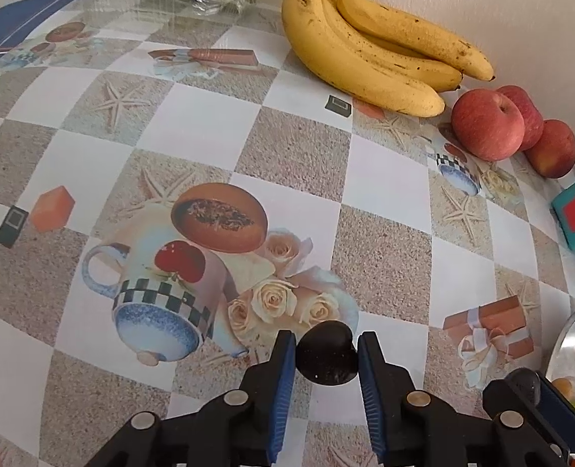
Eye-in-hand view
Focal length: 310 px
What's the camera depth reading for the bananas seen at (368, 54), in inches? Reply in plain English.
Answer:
9.2 inches, roughly.
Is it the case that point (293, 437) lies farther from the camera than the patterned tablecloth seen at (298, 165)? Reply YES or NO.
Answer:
NO
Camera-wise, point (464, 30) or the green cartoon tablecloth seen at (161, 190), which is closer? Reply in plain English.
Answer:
I can't answer that: there isn't a green cartoon tablecloth in the photo.
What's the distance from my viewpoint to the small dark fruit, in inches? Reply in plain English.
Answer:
4.4 inches, roughly.
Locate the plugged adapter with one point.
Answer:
I don't see a plugged adapter.
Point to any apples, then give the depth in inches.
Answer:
(489, 124), 8.6 inches
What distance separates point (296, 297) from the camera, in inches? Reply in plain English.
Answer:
6.1 inches or so.
